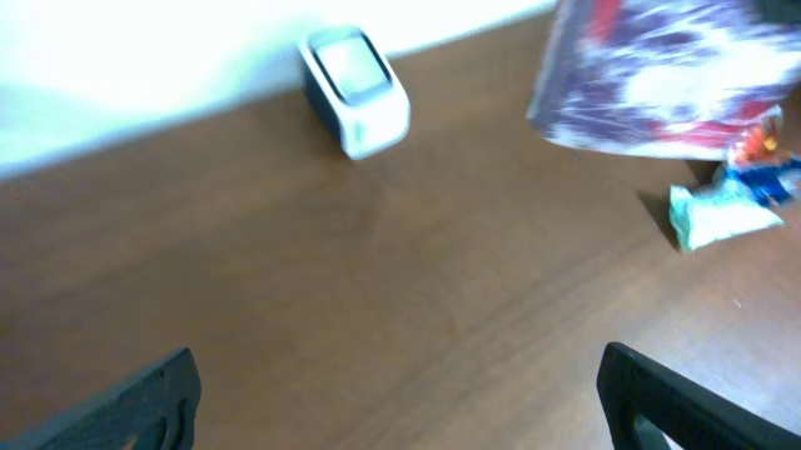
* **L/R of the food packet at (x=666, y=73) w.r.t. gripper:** right
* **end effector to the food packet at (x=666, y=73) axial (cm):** 18.3
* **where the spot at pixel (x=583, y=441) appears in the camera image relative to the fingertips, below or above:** below
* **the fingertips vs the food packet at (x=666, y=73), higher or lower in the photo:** lower
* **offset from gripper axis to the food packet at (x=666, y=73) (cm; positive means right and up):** (15.7, 4.9)
